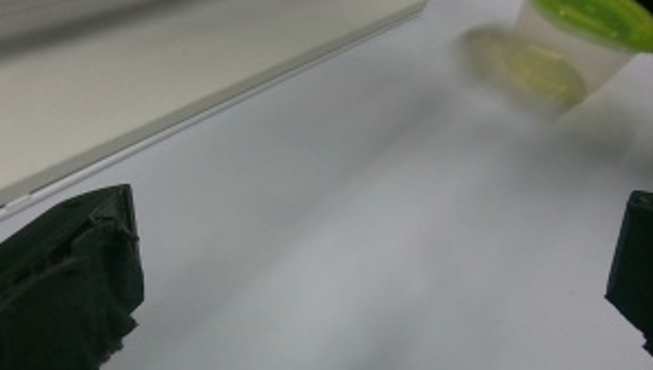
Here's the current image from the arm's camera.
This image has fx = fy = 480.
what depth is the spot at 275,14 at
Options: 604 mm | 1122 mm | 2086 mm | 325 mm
325 mm
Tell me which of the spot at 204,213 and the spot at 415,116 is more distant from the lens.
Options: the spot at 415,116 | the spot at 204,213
the spot at 415,116
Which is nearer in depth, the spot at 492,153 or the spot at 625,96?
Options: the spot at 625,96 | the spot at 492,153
the spot at 492,153
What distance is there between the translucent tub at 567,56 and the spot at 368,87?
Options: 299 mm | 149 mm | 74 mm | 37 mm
149 mm
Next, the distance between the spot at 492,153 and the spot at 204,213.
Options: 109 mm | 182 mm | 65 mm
182 mm
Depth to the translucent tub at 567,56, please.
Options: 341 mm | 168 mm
341 mm
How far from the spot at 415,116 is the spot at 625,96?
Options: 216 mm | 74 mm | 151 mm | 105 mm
216 mm
